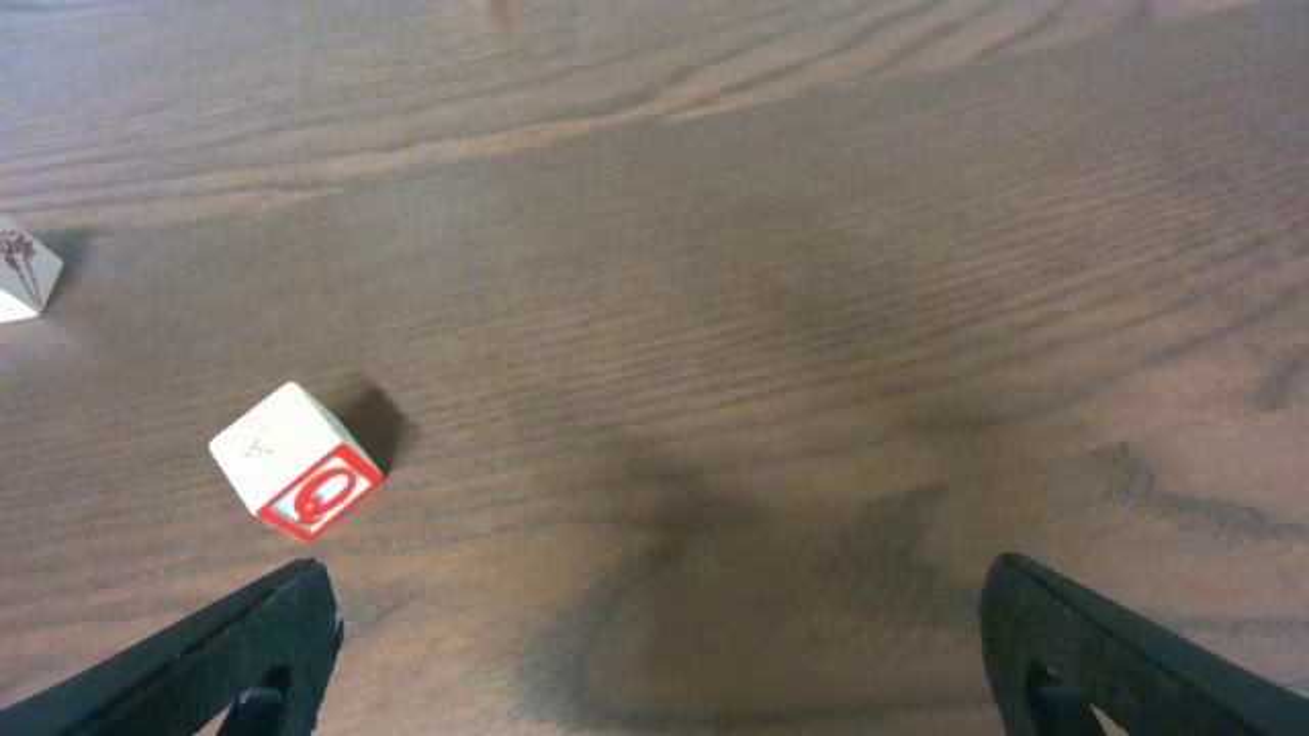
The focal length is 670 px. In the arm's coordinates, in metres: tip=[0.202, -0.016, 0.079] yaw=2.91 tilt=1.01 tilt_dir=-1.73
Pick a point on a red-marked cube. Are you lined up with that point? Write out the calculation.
Red-marked cube: pixel (297, 461)
Spot straight below the gripper: (689, 692)
Gap right in the picture ≈ -0.109 m
Gap up in the picture ≈ 0.057 m
Picture right, in the arm's axes = (cos(yaw), sin(yaw)) = (cos(2.91), sin(2.91)) = (-0.973, 0.230)
Picture up, in the arm's axes = (-sin(yaw), cos(yaw)) = (-0.230, -0.973)
Move = gap right * picture right + gap up * picture up = -0.109 * (-0.973, 0.230) + 0.057 * (-0.230, -0.973) = (0.093, -0.081) m
Target = tip + move = (0.202, -0.016) + (0.093, -0.081) = (0.295, -0.097) m
Distance to move = sqrt(0.093^2 + (-0.081)^2) = 0.123 m
Lined up (within 0.02 m)? 0.123 >= 0.02, so no
